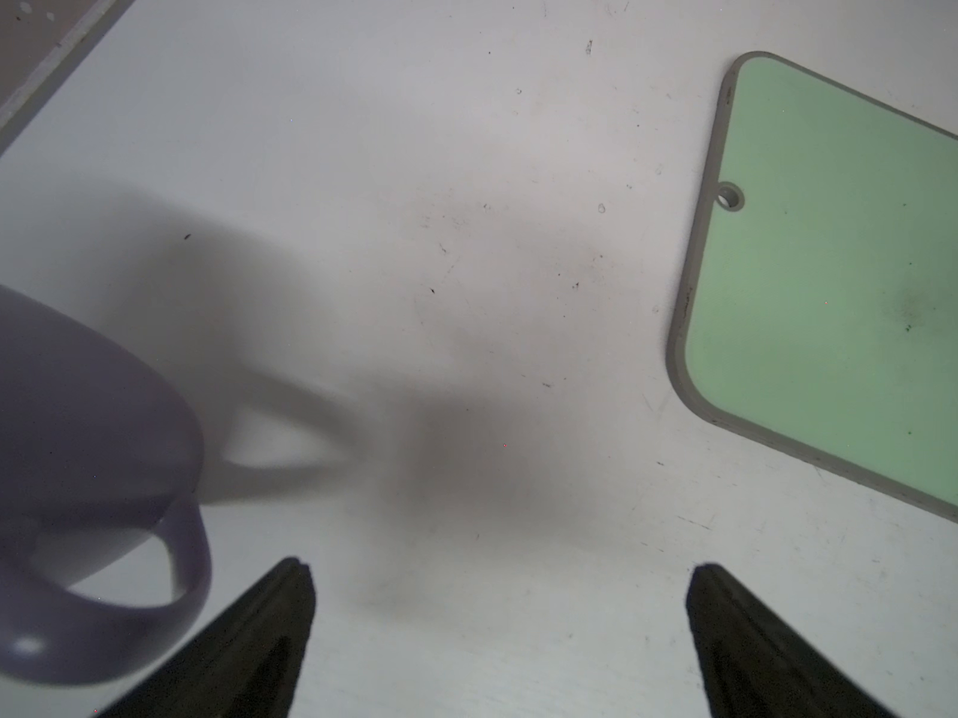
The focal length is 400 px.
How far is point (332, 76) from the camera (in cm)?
22.2
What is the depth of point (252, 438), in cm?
16.9
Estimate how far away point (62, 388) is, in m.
0.093
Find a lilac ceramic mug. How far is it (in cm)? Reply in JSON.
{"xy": [70, 444], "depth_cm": 9.2}
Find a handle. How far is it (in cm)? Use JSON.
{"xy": [38, 632], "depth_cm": 6.8}
